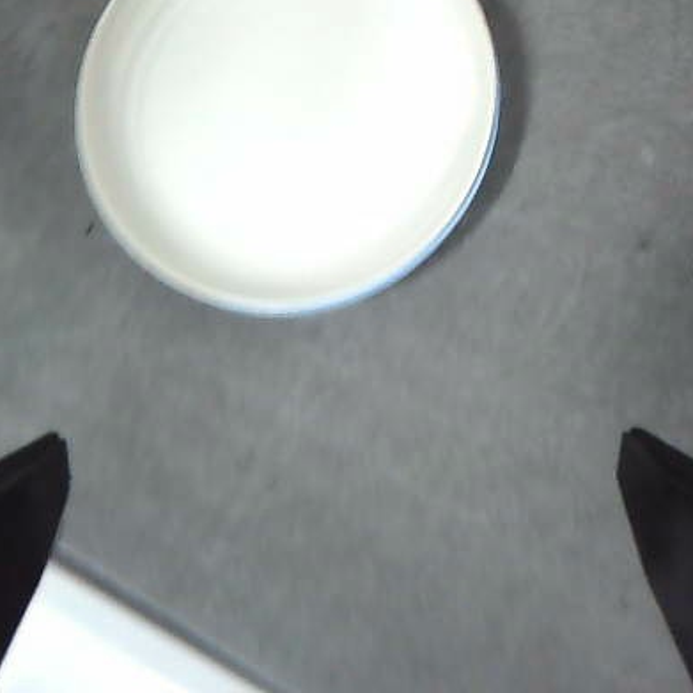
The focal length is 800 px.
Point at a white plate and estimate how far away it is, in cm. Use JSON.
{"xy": [288, 100], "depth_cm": 39.6}
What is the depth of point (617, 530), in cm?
34.4
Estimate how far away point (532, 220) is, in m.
0.371
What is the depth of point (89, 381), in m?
0.413
